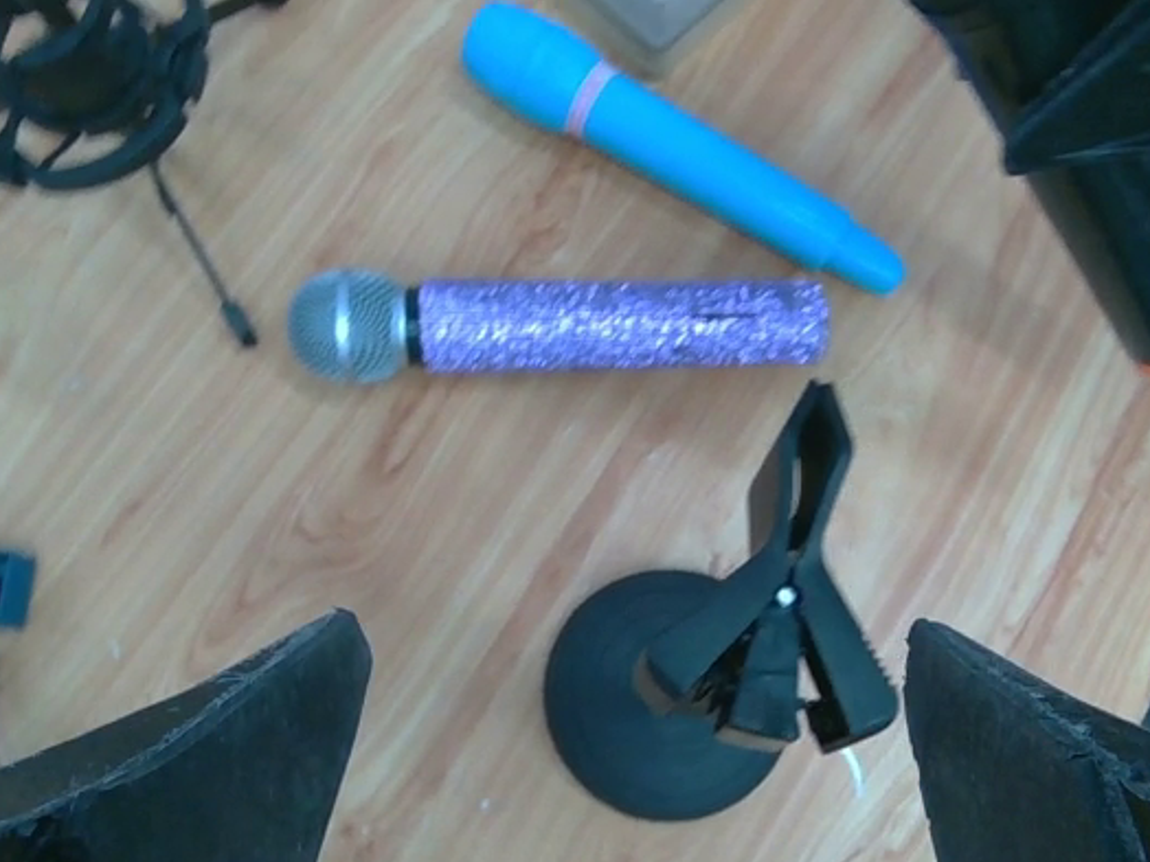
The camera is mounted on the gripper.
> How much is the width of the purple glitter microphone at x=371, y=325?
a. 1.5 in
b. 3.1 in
a
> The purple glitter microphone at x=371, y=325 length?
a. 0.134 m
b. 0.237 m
b
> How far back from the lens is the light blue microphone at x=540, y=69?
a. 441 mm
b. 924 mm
a
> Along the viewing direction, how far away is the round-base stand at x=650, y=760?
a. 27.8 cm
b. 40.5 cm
b
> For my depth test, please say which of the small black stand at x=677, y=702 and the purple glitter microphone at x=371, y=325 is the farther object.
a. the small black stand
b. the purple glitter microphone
b
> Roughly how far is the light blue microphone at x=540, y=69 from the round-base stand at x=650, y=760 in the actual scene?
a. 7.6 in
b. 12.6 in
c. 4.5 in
b
